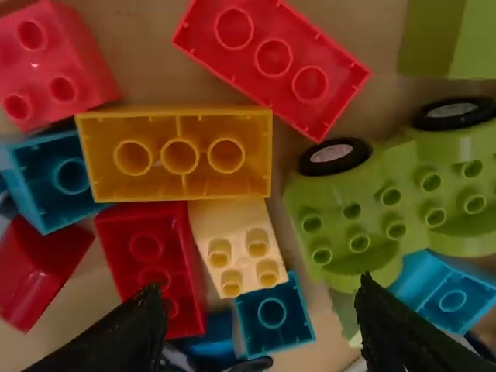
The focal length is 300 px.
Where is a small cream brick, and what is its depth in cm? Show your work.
Position in the image: (240, 239)
Edges: (200, 253), (273, 231)
Apparent size = √((273 − 200)² + (253 − 231)²) = 76 px
Actual size ≈ 3.2 cm
Distance = focal length × actual size ÷ apparent size = 300 × 3.2 ÷ 76 = 12.6 cm
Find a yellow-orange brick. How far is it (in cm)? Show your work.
Position in the image: (252, 182)
Edges: (84, 155), (271, 149)
Apparent size = √((271 − 84)² + (155 − 149)²) = 187 px
Actual size ≈ 6.5 cm
Distance = focal length × actual size ÷ apparent size = 300 × 6.5 ÷ 187 = 10.4 cm
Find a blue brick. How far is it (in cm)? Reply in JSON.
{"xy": [270, 311], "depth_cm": 14.7}
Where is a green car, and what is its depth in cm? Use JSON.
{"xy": [403, 204], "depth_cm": 12.1}
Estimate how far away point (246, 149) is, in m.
0.110
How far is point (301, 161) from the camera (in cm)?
12.1
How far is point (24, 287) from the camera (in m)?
0.116
